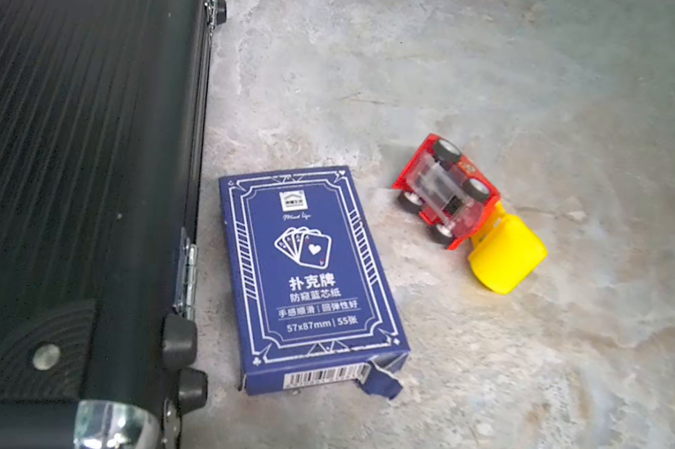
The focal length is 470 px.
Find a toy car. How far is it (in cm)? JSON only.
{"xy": [445, 188], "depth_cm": 20.5}
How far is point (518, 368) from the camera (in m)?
0.18
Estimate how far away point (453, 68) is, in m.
0.29
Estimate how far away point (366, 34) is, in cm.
30.5
